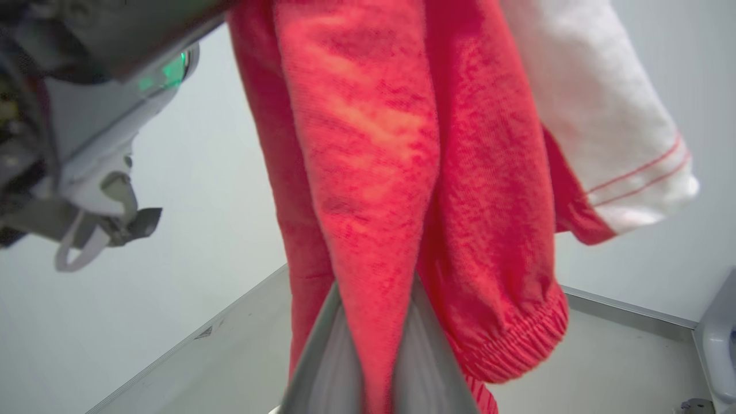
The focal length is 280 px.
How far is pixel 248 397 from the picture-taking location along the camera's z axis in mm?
568

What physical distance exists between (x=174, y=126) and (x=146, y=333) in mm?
430

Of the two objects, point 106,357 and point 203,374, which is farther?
point 203,374

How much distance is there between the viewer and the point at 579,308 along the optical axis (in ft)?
2.002

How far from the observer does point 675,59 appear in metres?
0.366

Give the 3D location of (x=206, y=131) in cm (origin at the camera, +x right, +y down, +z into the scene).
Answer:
(-34.5, -15.8, 59.3)

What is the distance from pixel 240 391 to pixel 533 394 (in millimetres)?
577

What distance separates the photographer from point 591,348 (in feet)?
1.791

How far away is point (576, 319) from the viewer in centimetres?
60.4

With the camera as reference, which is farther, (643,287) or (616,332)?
(616,332)

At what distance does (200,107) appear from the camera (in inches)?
22.74

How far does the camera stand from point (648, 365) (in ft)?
1.662

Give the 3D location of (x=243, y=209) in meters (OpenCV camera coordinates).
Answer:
(-0.303, 0.009, 0.680)

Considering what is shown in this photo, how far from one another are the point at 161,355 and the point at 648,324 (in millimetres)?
1011

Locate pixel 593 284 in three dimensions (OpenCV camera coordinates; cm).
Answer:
(45.3, 15.9, 55.5)

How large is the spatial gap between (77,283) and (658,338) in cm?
110.7

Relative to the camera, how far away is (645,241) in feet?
1.546

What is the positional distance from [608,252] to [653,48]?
1.125 ft

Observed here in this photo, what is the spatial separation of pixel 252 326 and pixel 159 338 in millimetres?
202

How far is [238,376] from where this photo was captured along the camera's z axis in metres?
0.608

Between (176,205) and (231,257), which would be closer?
(176,205)
